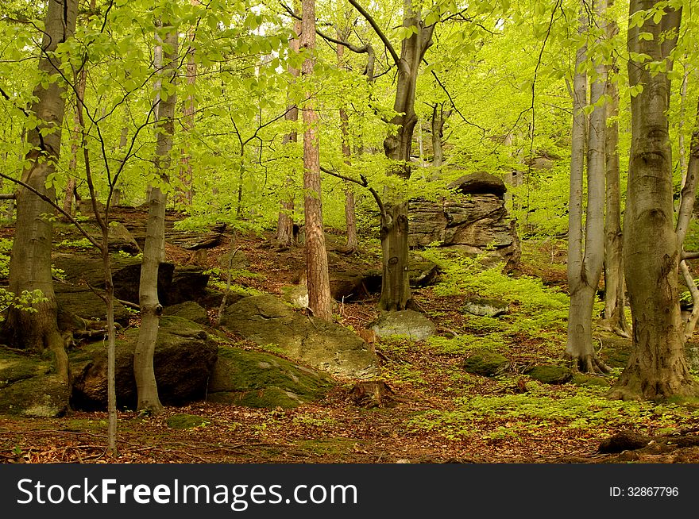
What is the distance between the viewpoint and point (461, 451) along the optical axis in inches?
196

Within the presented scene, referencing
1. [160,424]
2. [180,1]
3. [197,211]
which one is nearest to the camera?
[180,1]

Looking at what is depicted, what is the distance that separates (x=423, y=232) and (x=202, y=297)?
470 inches

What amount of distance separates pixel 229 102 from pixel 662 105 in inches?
230

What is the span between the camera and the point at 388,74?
59.7ft

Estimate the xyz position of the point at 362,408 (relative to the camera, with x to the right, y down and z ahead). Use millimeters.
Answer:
(201, 2279, 7270)

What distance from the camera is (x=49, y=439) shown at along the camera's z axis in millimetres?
4352

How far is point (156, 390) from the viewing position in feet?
20.6

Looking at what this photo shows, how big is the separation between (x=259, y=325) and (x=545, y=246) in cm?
2071

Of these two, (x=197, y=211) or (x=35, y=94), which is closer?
(x=35, y=94)

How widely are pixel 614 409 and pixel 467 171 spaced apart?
1255cm

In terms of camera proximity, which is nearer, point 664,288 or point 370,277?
point 664,288

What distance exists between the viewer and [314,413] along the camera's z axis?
686cm

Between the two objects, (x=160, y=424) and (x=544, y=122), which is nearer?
(x=160, y=424)

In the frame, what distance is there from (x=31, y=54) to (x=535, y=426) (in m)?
7.84

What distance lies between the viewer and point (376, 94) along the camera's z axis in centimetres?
1373

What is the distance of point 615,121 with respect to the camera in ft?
38.8

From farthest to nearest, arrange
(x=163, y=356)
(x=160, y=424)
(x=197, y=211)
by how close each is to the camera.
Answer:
(x=197, y=211) → (x=163, y=356) → (x=160, y=424)

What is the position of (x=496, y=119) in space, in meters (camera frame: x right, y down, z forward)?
(5.09, -4.87, 16.48)

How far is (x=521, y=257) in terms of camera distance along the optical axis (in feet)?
73.2

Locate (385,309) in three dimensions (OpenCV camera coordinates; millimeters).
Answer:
(1022, 1404, 13430)

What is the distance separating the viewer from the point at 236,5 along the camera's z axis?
4758 mm
